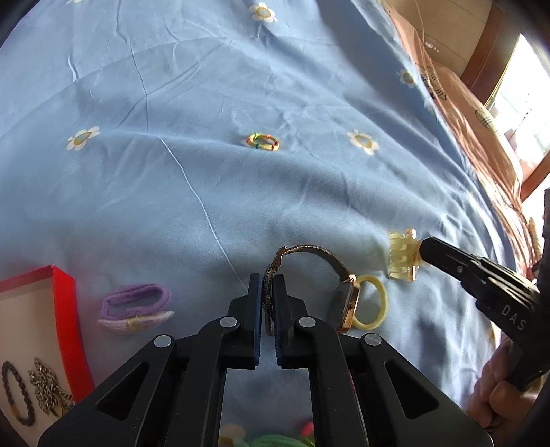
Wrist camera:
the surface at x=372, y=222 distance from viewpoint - 168 millimeters.
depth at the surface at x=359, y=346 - 66 millimeters.
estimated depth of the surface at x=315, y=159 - 191 millimeters.
